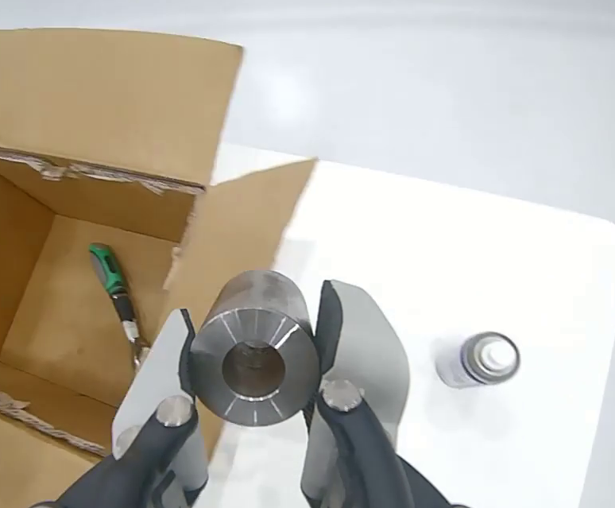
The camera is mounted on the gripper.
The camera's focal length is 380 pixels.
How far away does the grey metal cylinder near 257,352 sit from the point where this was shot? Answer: about 106 mm
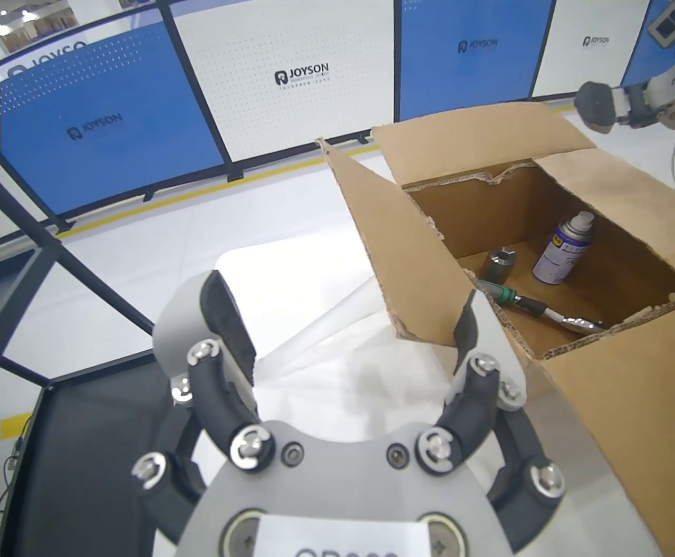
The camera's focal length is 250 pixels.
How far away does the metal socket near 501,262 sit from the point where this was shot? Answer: about 323 mm
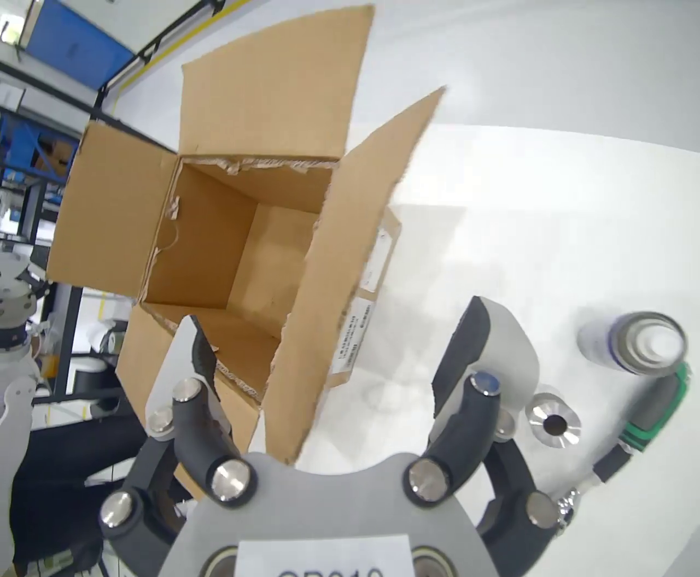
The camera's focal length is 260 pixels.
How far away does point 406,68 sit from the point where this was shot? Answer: about 1079 mm
